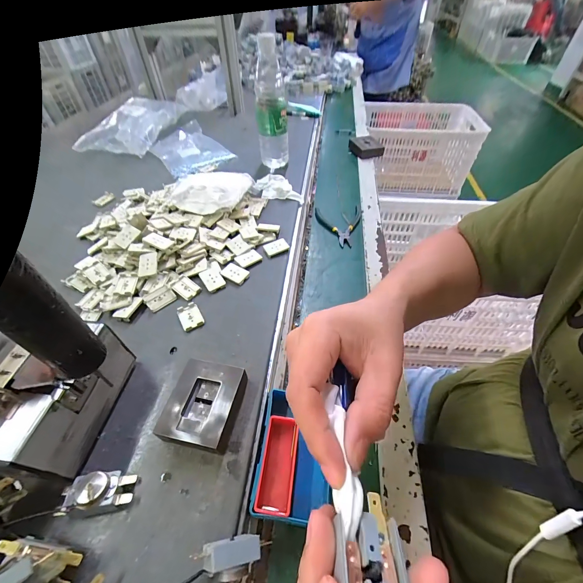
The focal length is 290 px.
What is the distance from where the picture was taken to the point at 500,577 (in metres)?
0.25

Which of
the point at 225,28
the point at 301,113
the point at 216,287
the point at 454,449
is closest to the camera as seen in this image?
the point at 454,449

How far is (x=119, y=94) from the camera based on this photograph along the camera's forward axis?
2.01m

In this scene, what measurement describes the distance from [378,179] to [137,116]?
1.08 meters

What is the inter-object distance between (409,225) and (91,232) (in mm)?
838

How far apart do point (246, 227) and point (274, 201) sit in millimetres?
102

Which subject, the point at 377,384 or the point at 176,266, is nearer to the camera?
the point at 377,384

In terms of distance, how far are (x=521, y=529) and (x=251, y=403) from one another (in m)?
0.26

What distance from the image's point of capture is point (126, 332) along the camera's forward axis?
1.225 ft

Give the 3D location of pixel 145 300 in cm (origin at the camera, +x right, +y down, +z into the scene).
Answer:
(-20.1, 1.3, 39.7)

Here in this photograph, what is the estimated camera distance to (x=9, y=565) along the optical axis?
19.7cm

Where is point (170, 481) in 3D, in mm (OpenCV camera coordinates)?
(-112, 176, 267)

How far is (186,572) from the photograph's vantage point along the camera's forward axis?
0.723 ft

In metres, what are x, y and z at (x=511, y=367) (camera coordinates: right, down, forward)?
(0.252, 0.087, 0.330)

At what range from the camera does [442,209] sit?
2.843ft

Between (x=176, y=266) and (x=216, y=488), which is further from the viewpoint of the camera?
(x=176, y=266)

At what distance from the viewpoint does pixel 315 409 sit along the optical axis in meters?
0.14

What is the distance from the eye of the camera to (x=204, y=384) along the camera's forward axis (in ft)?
1.01

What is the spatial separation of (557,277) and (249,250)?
0.37 meters

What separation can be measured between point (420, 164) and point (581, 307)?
1.38m

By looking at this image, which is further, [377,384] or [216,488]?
[216,488]

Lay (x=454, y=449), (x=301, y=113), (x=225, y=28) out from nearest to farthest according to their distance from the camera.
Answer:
(x=454, y=449), (x=225, y=28), (x=301, y=113)

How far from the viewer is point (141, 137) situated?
677 millimetres
